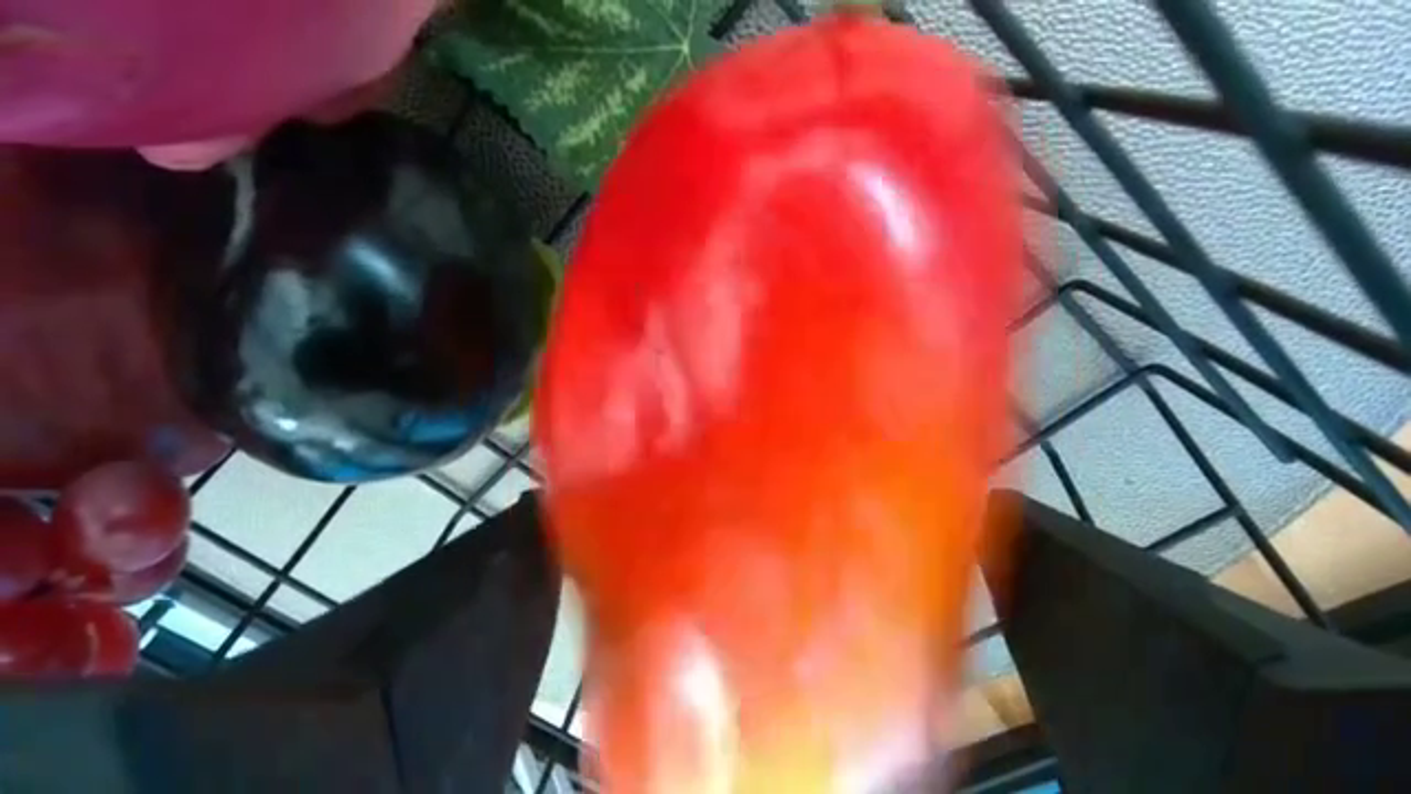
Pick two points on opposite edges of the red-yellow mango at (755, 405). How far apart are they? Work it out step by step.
Physical size ≈ 5.7 cm
Opposite edges: (541, 381), (1006, 434)
Size in pixels = √((1006 - 541)² + (434 - 381)²) = 468 px
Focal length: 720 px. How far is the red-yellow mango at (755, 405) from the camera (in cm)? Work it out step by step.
Distance from the camera = focal length × physical size / size in pixels = 720 × 5.7 / 468 = 8.8 cm
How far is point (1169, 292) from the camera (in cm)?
14.5
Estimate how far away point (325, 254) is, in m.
0.104
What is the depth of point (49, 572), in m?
0.109
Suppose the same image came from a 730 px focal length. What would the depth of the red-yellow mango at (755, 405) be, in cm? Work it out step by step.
Distance from the camera = focal length × physical size / size in pixels = 730 × 5.7 / 468 = 8.9 cm
